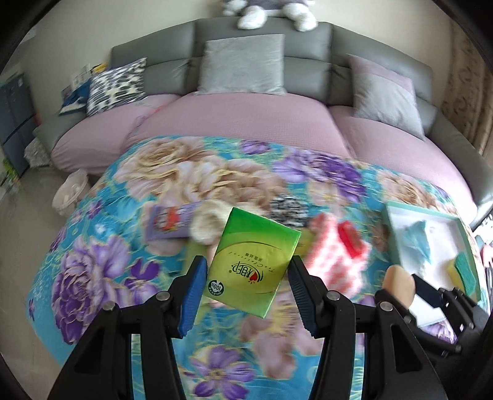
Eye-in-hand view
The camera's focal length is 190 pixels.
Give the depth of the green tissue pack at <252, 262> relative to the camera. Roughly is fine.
114 mm from the camera.
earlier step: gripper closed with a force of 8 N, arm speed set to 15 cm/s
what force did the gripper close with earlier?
the gripper closed with a force of 8 N.
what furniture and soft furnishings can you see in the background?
a sofa, cushions and a curtain
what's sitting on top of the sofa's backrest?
a grey and white plush toy
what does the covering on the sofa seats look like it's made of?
pink fabric
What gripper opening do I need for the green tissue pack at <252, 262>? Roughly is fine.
Approximately 46 mm.
